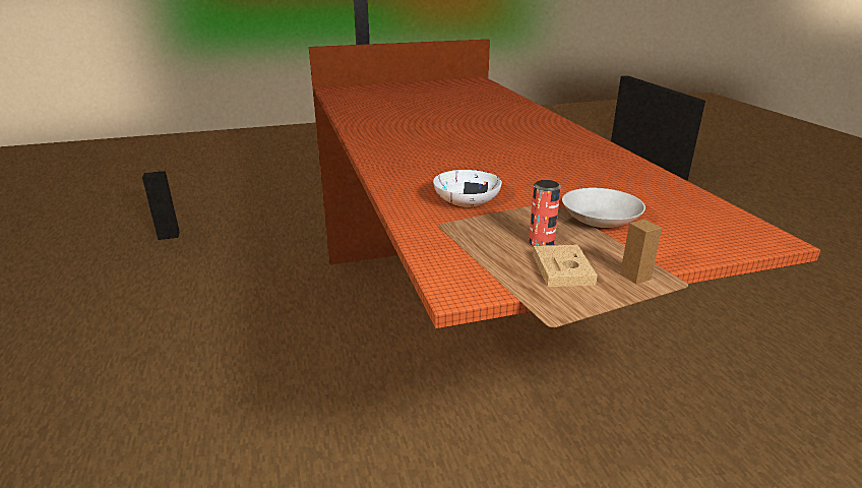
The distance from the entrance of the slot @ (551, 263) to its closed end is 0.7 cm.
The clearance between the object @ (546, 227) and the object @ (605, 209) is 8.0 cm.
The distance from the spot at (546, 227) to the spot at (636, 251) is 18.6 cm.
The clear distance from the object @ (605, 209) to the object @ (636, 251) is 13.7 cm.
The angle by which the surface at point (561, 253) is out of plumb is 90 deg.
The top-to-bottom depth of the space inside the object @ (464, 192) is 5.0 cm.
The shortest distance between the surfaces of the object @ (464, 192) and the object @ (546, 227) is 15.8 cm.
